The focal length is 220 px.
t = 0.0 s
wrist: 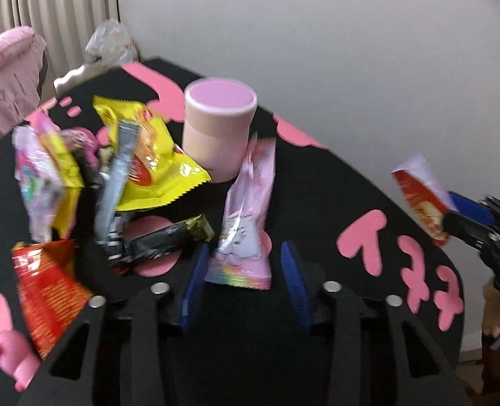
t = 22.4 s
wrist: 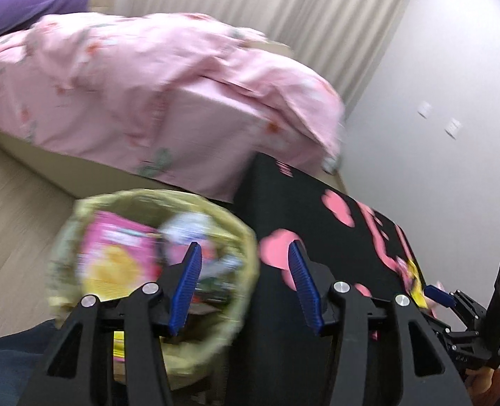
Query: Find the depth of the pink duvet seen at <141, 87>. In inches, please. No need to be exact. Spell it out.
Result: Thirteen inches
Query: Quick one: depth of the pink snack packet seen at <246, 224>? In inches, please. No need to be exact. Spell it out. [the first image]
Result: Five inches
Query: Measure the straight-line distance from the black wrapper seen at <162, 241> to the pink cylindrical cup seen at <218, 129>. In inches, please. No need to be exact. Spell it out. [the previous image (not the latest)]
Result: Three inches
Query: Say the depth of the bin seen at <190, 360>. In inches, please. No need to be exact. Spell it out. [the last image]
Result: Six inches
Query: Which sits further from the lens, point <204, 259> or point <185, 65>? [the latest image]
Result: Point <185, 65>
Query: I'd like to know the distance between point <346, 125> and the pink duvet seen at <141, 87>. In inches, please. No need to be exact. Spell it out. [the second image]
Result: Eighty-two inches
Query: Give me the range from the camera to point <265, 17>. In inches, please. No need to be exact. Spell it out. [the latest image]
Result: Fifty-eight inches
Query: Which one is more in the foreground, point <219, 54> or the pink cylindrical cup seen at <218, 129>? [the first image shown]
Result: The pink cylindrical cup seen at <218, 129>
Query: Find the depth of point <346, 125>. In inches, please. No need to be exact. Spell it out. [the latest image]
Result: Seventy-seven inches
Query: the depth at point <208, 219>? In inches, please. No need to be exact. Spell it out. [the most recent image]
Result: Eleven inches
